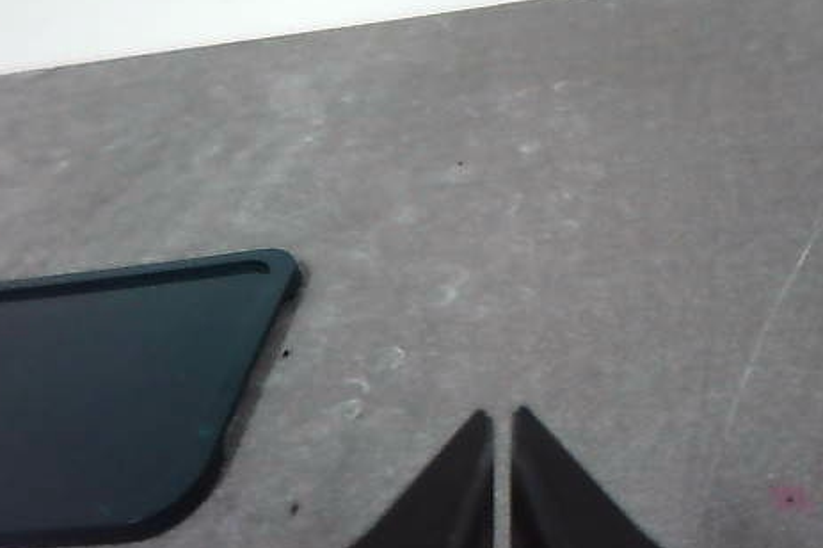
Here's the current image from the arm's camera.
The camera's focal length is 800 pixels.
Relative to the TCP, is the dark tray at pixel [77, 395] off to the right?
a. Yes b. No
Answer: b
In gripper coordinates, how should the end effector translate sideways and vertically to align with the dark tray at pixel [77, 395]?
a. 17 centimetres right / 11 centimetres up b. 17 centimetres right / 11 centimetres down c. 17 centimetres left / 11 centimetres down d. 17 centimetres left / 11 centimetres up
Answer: c
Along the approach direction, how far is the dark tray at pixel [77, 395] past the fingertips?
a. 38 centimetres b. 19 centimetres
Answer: b
